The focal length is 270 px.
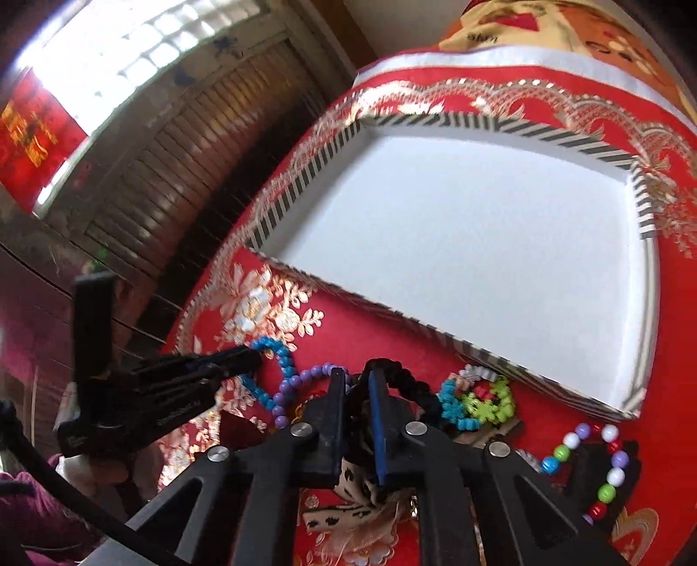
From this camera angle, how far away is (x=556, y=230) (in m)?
0.154

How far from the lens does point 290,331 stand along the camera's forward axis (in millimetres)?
226

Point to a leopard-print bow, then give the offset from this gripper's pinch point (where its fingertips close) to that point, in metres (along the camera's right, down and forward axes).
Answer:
[362, 516], offset (0.005, 0.076, -0.015)

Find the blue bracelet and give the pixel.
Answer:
[279,348]

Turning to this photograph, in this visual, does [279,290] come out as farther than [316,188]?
No

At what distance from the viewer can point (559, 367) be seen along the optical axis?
4.85 inches

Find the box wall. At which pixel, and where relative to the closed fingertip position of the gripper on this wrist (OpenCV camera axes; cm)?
(479,353), offset (6.3, -1.5, -0.7)

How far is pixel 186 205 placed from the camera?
0.399m

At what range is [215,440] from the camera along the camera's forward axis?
0.213 metres

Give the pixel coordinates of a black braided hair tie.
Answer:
(412,381)

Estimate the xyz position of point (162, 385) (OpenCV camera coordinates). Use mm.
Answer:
(-123, 50, 139)

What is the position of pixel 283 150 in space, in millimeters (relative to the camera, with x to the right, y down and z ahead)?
(-151, -359, 518)

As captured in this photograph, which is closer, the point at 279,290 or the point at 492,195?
the point at 492,195

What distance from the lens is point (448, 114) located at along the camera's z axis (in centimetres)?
21.6

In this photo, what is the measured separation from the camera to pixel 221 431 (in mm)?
173

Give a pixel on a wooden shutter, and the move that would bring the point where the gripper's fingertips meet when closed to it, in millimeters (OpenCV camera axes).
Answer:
(183, 143), offset (-301, -334, 215)

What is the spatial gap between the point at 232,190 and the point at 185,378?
0.437 meters

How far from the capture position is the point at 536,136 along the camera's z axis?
17.2 centimetres

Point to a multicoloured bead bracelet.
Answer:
(616, 476)

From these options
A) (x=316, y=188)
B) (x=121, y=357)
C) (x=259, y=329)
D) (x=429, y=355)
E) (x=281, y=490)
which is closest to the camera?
(x=281, y=490)

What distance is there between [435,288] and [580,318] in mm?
107

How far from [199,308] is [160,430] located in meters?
0.235

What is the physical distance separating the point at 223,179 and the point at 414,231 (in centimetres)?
42.2
